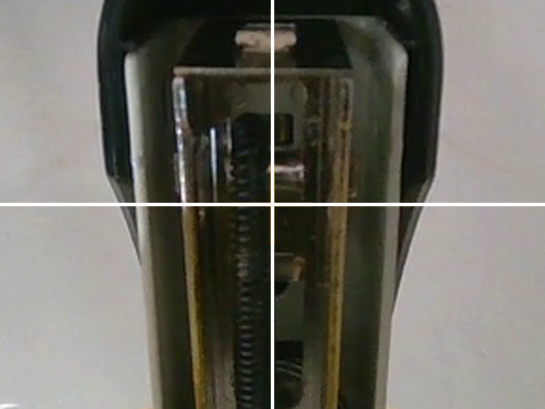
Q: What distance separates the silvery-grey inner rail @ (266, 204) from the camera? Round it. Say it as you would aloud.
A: six centimetres
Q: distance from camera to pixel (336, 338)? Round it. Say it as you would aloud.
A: six centimetres
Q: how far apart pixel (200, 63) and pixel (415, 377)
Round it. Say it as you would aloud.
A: fourteen centimetres
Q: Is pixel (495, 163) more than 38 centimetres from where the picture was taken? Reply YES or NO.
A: NO
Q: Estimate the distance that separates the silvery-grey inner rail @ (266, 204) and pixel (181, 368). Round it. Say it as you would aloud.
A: two centimetres
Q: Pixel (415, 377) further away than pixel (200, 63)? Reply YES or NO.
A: YES
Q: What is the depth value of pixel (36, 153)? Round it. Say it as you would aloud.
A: twenty-four centimetres
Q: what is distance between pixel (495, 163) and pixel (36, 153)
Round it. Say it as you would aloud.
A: fourteen centimetres
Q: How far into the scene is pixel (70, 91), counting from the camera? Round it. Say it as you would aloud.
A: twenty-five centimetres
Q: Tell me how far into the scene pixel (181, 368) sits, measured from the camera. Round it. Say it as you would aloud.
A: seven centimetres
